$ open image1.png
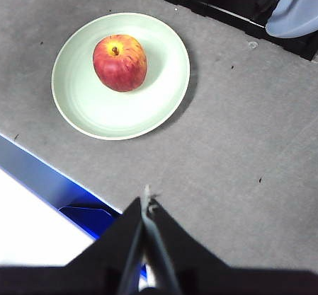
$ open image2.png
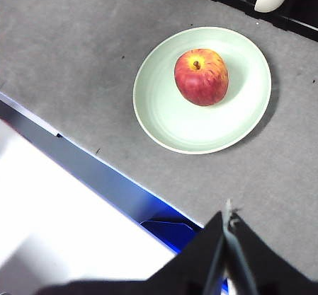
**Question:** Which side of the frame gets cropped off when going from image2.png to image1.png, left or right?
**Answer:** Left

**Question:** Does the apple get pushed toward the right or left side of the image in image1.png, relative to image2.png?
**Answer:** Left

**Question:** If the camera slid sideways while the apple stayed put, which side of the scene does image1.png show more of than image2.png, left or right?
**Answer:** Right

